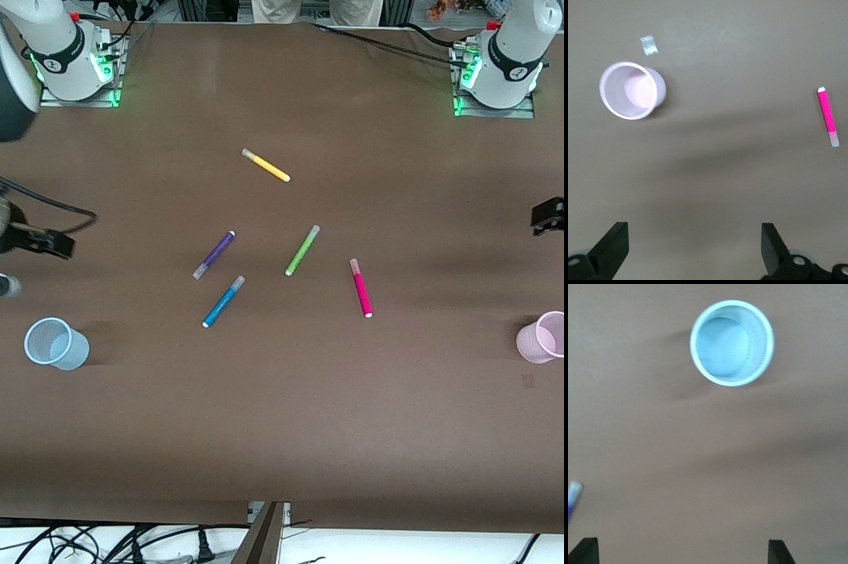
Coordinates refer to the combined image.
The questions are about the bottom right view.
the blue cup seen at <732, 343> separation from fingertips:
31.1 centimetres
